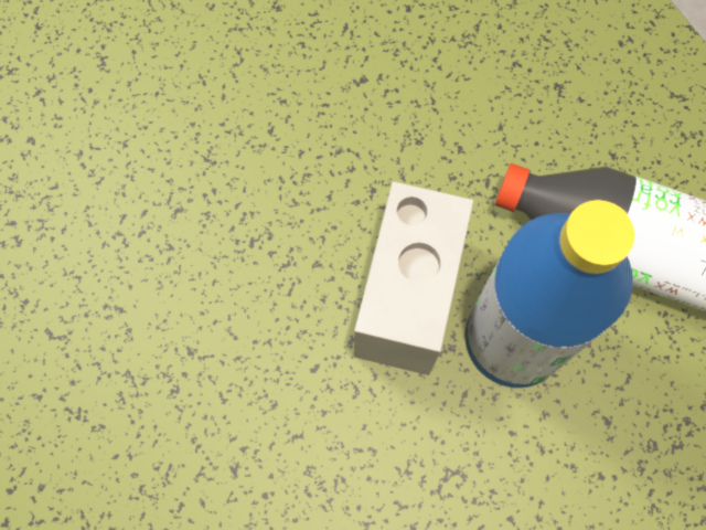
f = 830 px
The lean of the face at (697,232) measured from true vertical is 86°.
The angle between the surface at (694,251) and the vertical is 65°.
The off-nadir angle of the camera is 19°.
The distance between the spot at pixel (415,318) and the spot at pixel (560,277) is 4.6 inches.
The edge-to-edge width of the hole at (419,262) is 1.0 inches.
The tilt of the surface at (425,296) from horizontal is 0°.
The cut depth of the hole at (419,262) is 0.4 inches.
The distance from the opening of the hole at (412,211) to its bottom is 0.5 inches.
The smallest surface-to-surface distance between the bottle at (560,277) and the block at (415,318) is 0.7 inches.
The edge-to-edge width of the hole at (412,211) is 0.7 inches.
